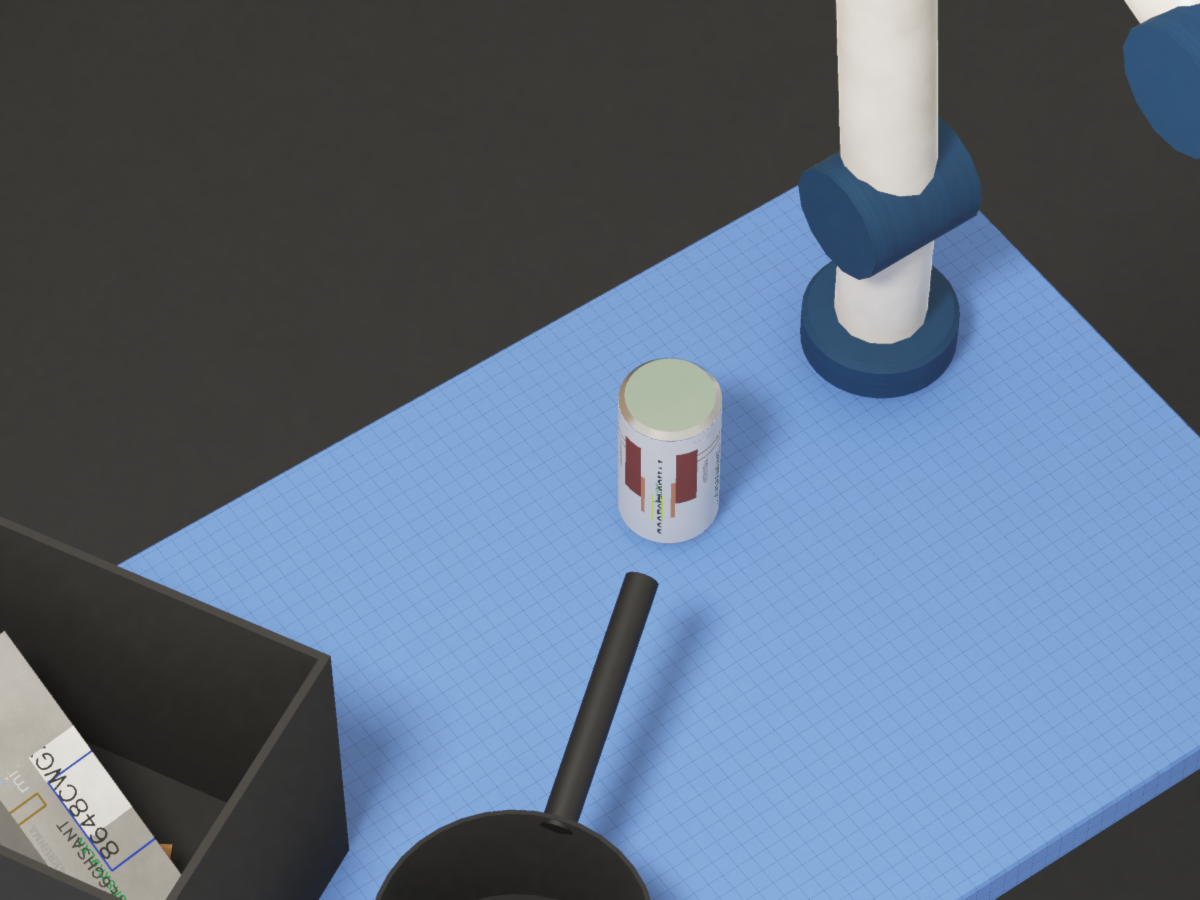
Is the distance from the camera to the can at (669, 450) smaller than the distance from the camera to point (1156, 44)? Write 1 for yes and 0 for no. 0
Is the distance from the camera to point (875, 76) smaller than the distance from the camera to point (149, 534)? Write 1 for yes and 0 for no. 1
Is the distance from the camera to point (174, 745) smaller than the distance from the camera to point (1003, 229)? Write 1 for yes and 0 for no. 1
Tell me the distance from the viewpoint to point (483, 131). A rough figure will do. 4.3 metres.
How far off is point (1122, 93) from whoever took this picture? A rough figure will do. 4.3 metres.
